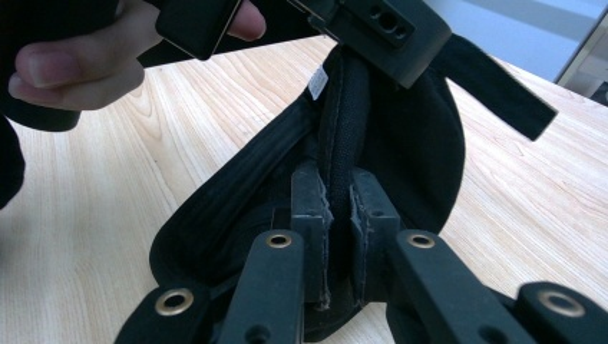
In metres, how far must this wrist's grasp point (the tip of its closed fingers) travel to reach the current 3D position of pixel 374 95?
0.05

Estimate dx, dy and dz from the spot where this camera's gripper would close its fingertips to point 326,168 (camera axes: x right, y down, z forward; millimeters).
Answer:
(-2, -10, -15)

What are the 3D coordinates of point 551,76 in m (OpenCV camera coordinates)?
(0.921, -0.356, 1.144)

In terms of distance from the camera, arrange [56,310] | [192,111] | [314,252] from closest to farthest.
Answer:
[314,252] < [56,310] < [192,111]

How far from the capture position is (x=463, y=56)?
0.412 ft

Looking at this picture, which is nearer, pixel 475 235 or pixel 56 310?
pixel 56 310

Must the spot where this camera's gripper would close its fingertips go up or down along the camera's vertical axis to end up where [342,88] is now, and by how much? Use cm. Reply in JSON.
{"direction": "up", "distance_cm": 3.6}

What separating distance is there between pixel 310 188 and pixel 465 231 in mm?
175

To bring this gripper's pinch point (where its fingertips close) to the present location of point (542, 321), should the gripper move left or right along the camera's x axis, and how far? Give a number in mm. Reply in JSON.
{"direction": "right", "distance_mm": 30}

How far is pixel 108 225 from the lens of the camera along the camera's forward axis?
8.04 inches

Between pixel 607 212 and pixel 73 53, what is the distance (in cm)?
36.1

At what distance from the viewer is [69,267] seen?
18.2 cm

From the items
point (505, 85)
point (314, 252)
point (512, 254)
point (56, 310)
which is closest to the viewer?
point (314, 252)

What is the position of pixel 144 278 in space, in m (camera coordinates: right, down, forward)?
(-0.092, 0.062, 0.180)

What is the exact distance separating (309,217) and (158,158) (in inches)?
8.37

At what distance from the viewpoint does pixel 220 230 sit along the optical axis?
14.7 cm

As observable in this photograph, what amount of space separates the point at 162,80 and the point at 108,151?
119 millimetres

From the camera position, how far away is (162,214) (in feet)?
0.70

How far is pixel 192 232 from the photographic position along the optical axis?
0.15m

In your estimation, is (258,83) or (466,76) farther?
(258,83)

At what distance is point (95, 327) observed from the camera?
160 millimetres

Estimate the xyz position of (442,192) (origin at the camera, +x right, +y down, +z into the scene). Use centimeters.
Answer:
(6.5, 0.9, 14.4)

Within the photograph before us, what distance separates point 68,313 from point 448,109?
213 millimetres

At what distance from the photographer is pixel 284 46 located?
42.2 centimetres

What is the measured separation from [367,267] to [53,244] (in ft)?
0.67

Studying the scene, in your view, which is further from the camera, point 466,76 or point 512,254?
point 512,254

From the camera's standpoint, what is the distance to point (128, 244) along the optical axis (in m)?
0.20
